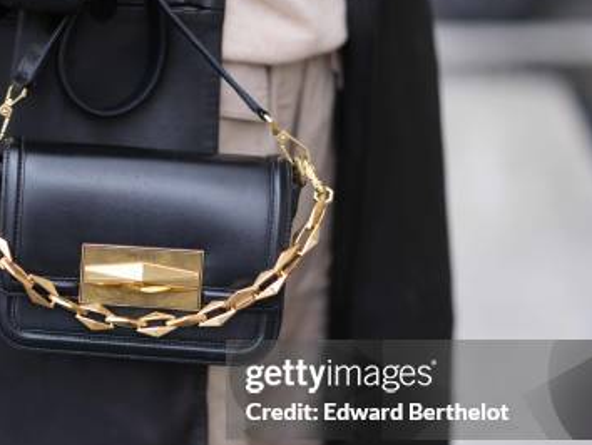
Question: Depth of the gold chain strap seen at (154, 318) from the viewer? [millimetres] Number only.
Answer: 1378

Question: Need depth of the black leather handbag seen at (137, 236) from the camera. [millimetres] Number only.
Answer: 1383

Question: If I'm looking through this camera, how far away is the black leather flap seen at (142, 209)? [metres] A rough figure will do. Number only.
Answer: 1.38

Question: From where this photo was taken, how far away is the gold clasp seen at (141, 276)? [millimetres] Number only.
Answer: 1376

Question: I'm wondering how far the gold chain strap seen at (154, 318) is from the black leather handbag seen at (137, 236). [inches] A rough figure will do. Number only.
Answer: 2

